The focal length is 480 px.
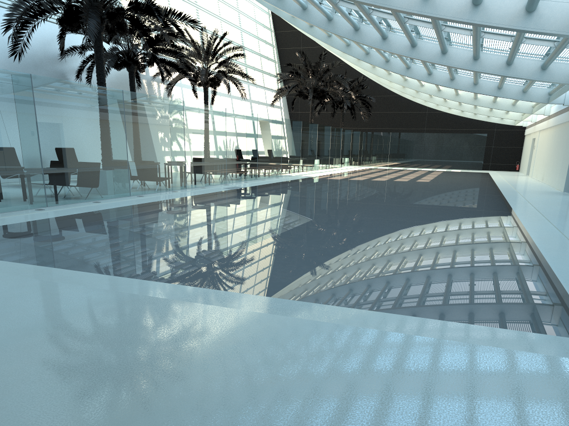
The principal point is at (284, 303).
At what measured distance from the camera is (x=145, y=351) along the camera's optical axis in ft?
11.0

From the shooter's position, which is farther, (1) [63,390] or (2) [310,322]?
(2) [310,322]

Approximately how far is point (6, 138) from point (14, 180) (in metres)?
0.80

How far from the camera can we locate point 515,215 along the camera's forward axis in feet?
37.8

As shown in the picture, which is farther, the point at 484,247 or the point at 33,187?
the point at 33,187

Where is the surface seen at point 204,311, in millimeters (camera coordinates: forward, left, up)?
(4213, 693, -74)

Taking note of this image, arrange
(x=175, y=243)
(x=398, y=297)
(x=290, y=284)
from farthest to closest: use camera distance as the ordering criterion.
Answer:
1. (x=175, y=243)
2. (x=290, y=284)
3. (x=398, y=297)

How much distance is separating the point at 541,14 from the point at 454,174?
23.2 metres

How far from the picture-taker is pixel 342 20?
15537mm

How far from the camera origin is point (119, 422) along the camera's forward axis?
2.51 meters

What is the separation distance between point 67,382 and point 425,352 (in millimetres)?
2389

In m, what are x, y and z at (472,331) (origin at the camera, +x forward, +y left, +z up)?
(3.98, -1.55, -0.24)

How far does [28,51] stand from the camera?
17.4 m

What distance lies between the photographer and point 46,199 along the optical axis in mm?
10480

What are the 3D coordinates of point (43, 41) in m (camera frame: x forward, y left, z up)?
(18.03, 8.99, 9.74)

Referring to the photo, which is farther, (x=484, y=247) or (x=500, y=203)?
(x=500, y=203)

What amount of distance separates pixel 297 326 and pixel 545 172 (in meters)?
24.4

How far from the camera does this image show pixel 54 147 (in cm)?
1048

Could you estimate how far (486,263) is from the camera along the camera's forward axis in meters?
6.51

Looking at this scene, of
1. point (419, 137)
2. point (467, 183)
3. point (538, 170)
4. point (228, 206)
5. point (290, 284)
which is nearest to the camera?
point (290, 284)

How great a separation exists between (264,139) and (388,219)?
39.8ft

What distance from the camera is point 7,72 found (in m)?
9.23

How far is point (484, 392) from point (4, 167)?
9846mm
